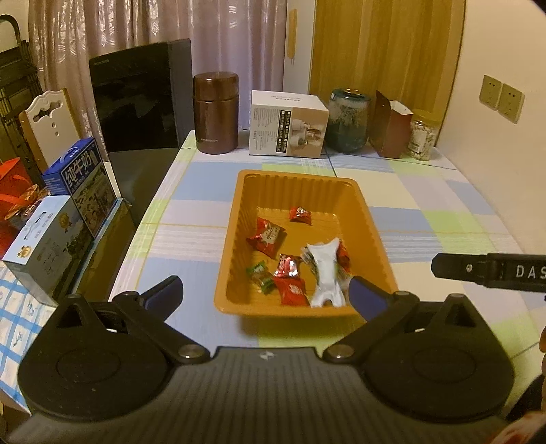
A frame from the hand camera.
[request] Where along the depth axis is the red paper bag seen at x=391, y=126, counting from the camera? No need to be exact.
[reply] The depth is 58 centimetres.
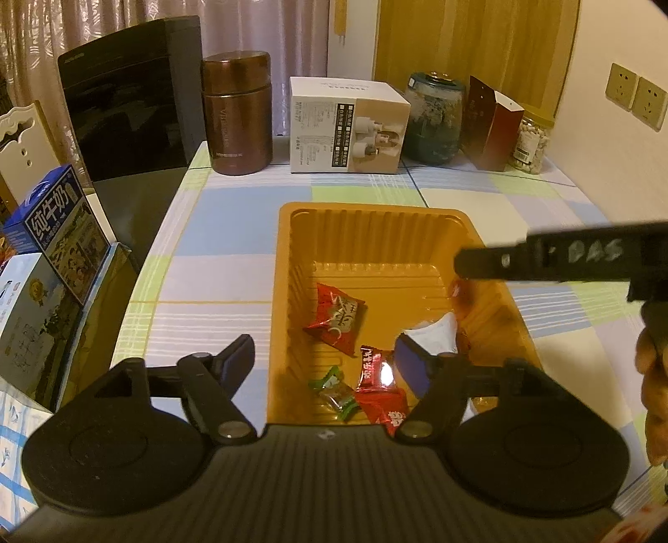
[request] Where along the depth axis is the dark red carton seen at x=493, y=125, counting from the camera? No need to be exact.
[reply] The depth is 47 centimetres.
